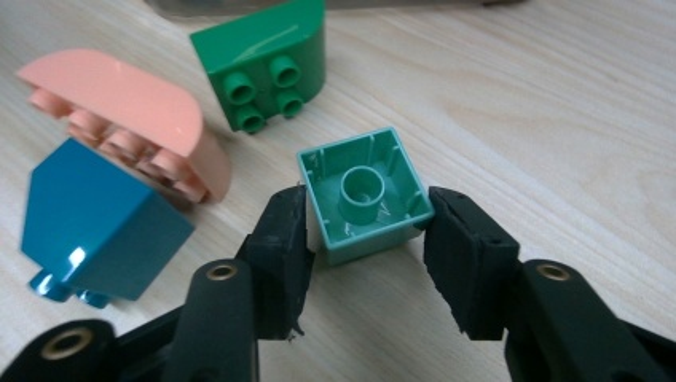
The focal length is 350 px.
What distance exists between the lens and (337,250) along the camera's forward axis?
81mm

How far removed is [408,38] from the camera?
0.157m

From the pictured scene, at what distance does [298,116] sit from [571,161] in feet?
0.350

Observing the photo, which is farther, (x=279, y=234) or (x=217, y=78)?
(x=217, y=78)

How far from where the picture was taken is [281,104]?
127mm

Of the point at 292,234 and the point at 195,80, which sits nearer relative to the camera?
the point at 292,234

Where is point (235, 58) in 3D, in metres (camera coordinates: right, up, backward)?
(-0.032, 0.042, -0.109)

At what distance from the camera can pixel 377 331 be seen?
105 millimetres

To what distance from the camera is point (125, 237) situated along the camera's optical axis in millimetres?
89

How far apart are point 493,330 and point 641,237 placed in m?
0.088

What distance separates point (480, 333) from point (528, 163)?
83 millimetres

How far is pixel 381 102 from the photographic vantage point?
14.2cm

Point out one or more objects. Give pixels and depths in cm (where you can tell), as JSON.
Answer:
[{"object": "long peach block", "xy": [131, 112], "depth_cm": 9.9}, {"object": "light green block", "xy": [367, 194]}, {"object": "blue block", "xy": [96, 222], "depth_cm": 8.5}, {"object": "dark green block", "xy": [262, 66], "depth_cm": 11.3}]

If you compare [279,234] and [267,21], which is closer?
[279,234]

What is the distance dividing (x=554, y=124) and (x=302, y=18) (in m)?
0.106

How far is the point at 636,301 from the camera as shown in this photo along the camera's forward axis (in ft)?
0.361

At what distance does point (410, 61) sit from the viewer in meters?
0.152

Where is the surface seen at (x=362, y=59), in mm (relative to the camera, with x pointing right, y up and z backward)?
(11, 57, -151)
